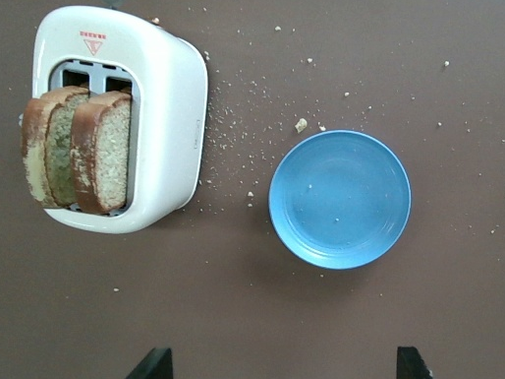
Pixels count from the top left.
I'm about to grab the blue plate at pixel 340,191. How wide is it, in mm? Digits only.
196

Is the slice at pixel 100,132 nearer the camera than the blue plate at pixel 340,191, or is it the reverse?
slice

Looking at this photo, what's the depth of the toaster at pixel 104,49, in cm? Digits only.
35.4

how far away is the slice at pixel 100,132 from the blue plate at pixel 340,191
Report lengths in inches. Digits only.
12.6

